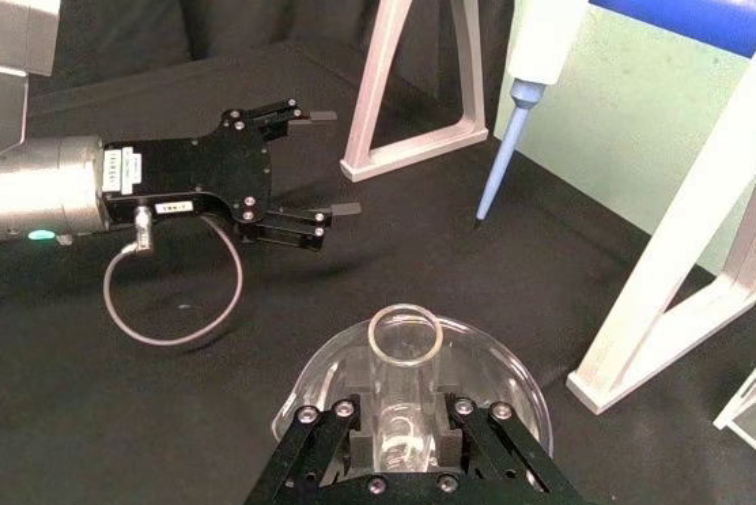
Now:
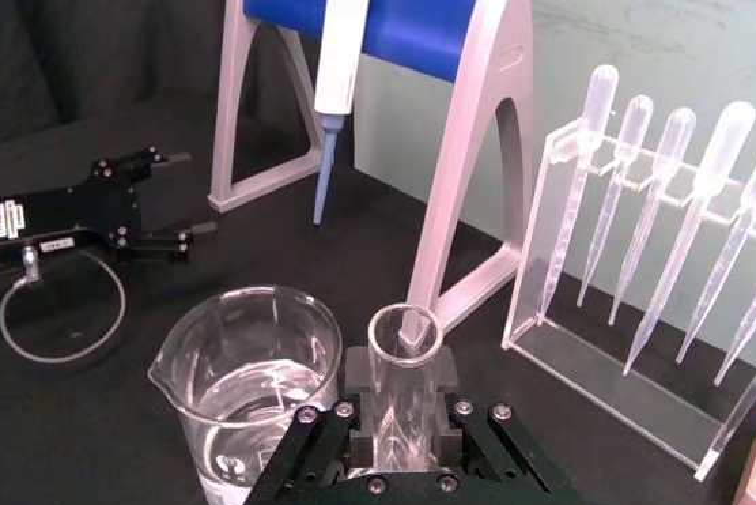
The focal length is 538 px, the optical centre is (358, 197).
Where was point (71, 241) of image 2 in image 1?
[190, 205]
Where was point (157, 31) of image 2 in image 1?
out of view
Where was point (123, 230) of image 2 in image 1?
[250, 201]
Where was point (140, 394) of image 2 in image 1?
[248, 398]
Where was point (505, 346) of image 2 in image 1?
[719, 423]
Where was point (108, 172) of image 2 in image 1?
[239, 124]
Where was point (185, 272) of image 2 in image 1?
[309, 250]
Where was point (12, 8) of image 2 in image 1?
out of view
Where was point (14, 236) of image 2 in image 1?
[128, 191]
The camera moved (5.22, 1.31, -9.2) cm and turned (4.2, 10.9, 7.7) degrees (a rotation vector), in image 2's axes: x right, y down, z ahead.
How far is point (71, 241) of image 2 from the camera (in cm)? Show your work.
Match in image 1: (190, 205)
Lens distortion: small
Corrected for the turn = (190, 205) rotated by (-4.2, -10.9, -7.7) degrees = (74, 279)
Disparity in y = 279 - 241 = 38 px
Pixels from centre = 279 - 197 = 82 px
Depth = (focal length · move down - pixels from centre · move ahead) / disparity = (538 · 1.31 - 82 · (-9.2)) / 38 = (704.78 - (-754.4)) / 38 = 1459.18 / 38 = 38.4 cm
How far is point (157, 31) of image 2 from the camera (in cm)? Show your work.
Match in image 1: out of view, so can't triangulate
Estimated depth ≈ 80.7 cm
